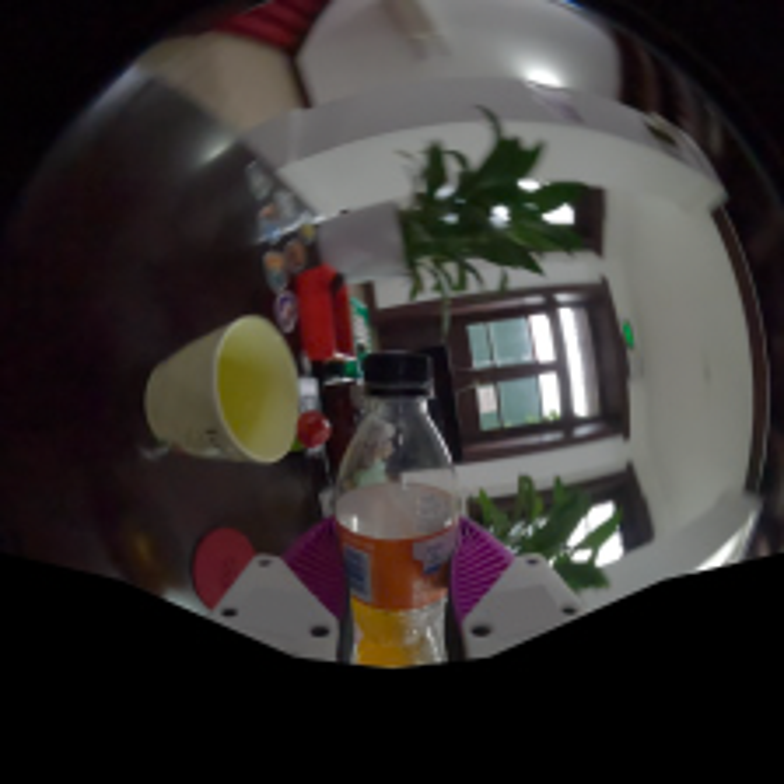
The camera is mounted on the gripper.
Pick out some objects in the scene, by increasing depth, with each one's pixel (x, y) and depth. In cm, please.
- red round coaster: [218, 561], 20.6 cm
- yellow paper cup: [232, 390], 22.1 cm
- red ball: [313, 428], 22.6 cm
- green potted plant: [456, 215], 47.6 cm
- white plant pot: [365, 243], 51.2 cm

